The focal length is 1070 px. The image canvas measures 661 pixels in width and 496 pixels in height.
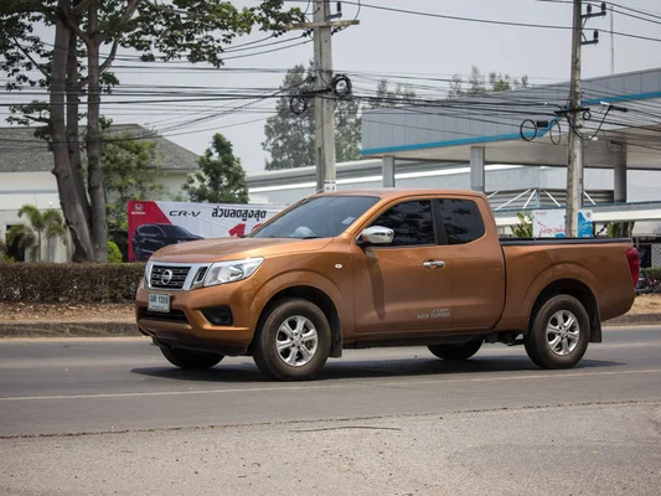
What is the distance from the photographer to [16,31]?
96.4 feet

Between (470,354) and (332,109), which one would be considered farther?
(332,109)

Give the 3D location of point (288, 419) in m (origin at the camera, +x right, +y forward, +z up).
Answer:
(-0.31, 7.80, -1.25)

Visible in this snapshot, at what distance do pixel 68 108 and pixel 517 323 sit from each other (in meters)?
19.7

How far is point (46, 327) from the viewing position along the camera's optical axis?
16.3 m

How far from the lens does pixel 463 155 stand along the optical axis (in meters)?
53.4

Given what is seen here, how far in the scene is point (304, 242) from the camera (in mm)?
10083

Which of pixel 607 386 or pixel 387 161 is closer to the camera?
pixel 607 386

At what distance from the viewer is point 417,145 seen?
163ft

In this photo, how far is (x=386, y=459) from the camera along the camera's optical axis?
6.50 meters

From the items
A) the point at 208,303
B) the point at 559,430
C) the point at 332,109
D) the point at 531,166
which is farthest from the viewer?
the point at 531,166

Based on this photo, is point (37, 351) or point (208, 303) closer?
point (208, 303)

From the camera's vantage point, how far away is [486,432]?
295 inches

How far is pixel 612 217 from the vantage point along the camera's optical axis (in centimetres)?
4393

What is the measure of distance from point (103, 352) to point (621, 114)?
33.4 metres

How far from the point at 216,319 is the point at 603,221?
37.8 meters

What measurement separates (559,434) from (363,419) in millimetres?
1415

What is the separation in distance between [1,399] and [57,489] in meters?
3.20

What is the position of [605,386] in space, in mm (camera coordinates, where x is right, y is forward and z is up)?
(2690, 10392, -1351)

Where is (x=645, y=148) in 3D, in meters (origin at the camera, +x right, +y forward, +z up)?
(14.61, 49.29, 4.63)

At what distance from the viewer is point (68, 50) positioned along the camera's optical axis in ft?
92.9

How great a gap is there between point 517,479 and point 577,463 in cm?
65

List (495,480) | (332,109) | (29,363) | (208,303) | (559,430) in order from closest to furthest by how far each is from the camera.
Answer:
(495,480), (559,430), (208,303), (29,363), (332,109)
